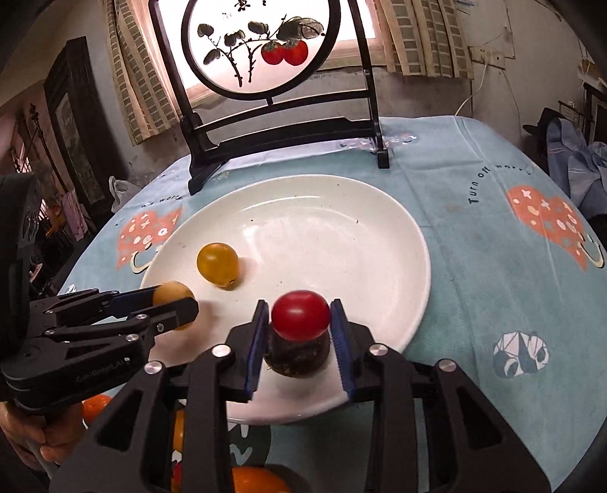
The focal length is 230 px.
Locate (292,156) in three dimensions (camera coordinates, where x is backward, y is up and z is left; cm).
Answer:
(-40.9, 16.9, 1.5)

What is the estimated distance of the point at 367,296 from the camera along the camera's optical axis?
0.166 m

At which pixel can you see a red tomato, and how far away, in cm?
[300,314], 10.7 cm

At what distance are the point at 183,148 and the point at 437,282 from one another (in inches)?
52.31

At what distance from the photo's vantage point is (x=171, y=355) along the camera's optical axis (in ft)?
0.493

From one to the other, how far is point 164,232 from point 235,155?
0.202 m

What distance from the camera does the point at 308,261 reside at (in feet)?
0.678

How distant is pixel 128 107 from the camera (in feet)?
2.356

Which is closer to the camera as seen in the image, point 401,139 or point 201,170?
point 401,139

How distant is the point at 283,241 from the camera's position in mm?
234

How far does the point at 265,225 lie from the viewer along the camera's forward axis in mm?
259

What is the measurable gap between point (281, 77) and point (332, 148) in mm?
162

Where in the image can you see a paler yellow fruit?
(173, 294)

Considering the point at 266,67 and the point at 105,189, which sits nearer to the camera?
the point at 266,67

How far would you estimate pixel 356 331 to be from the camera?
91 mm

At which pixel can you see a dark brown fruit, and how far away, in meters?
[296, 354], 0.125 meters

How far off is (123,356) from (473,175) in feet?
1.217

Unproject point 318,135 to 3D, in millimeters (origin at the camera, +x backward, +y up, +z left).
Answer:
(-368, 191, -30)

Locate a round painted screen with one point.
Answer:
(280,125)

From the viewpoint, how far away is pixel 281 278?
199 millimetres

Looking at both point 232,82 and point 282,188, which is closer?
point 282,188

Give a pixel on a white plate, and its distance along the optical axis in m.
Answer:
(323, 242), 0.219 m
